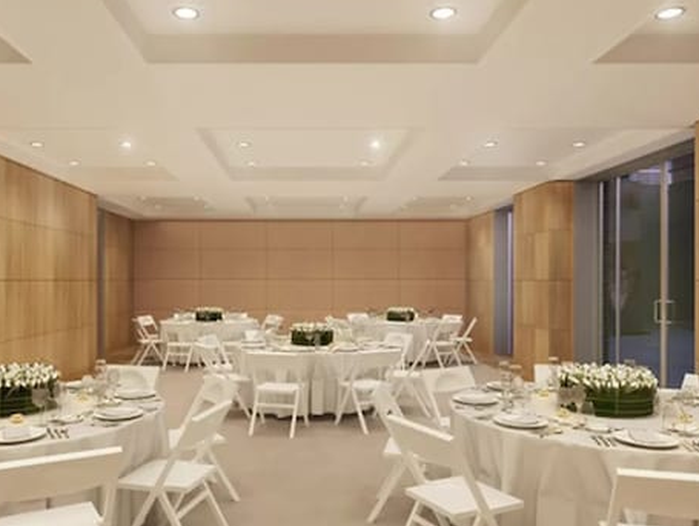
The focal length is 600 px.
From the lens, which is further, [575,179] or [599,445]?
[575,179]

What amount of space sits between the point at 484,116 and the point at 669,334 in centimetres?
383

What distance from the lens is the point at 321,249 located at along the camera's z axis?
14.0 metres

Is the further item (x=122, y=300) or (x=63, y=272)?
(x=122, y=300)

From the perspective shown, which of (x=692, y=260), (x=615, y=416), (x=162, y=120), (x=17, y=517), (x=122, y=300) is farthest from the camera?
(x=122, y=300)

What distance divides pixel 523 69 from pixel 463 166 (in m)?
4.56

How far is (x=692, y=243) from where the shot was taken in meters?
7.12

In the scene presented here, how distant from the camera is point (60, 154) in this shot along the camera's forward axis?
770 centimetres

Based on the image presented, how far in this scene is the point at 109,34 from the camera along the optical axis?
3624 millimetres

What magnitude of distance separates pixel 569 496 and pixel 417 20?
2.99 meters

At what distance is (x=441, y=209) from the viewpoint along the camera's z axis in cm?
1296

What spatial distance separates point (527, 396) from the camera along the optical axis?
3895mm

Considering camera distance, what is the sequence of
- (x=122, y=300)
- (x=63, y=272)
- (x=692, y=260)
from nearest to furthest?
(x=692, y=260), (x=63, y=272), (x=122, y=300)

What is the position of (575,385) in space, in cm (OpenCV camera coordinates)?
(131, 71, 359)

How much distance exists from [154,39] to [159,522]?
10.4 ft

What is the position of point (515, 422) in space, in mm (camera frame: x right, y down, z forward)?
(866, 837, 3210)

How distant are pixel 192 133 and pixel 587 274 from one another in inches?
243

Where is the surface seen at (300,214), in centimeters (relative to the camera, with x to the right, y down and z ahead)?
(-112, -109, 1352)

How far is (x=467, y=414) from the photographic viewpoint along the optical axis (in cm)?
351

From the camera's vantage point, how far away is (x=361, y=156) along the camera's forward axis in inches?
327

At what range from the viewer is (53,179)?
8549 mm

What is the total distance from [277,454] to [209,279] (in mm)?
9007

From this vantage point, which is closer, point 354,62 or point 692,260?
point 354,62
